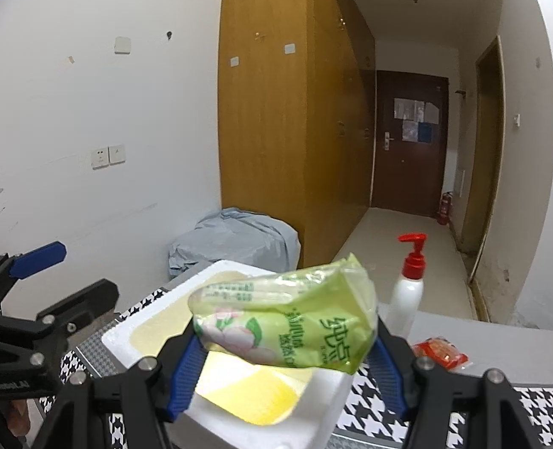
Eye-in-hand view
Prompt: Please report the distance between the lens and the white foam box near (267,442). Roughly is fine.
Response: 4 inches

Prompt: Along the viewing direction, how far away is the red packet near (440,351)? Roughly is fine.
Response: 12 inches

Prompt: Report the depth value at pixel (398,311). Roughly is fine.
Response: 11 inches

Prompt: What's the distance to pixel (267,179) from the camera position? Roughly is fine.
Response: 58 inches

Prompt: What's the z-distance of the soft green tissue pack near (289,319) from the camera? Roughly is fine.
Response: 3 inches

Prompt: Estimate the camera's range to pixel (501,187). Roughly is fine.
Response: 51 inches

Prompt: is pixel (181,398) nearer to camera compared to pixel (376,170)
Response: yes

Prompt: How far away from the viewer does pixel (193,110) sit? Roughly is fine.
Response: 52 inches

